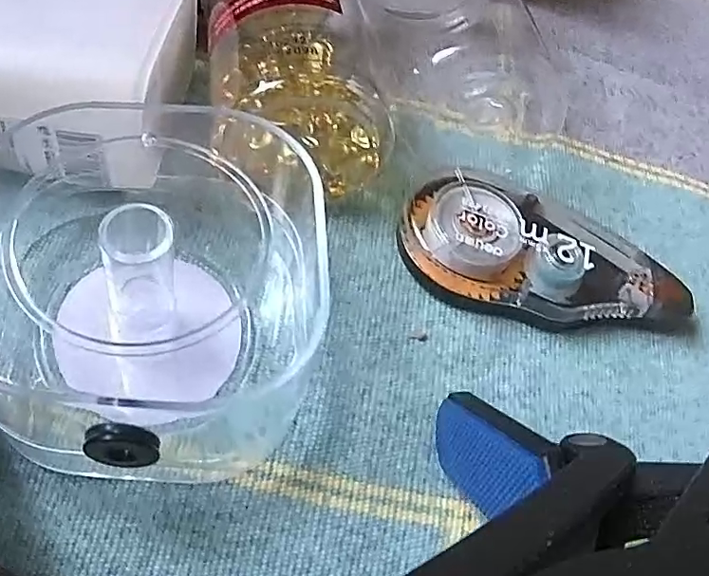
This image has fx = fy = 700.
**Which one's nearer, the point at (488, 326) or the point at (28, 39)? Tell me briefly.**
the point at (28, 39)

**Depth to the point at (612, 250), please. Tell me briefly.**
Approximately 7.5 in.

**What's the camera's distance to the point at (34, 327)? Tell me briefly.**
6.1 in from the camera.

